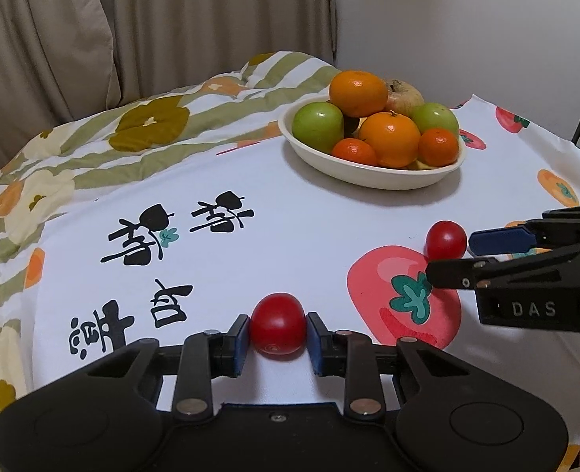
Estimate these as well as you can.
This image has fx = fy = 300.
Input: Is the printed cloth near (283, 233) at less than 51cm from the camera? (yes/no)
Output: Yes
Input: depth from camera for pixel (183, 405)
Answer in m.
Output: About 0.058m
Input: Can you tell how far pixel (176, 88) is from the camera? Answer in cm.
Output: About 111.3cm
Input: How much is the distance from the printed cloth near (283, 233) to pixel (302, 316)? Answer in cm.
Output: About 8.6cm
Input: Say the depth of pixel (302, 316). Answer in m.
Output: About 0.145m
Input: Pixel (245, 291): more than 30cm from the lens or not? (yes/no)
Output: No
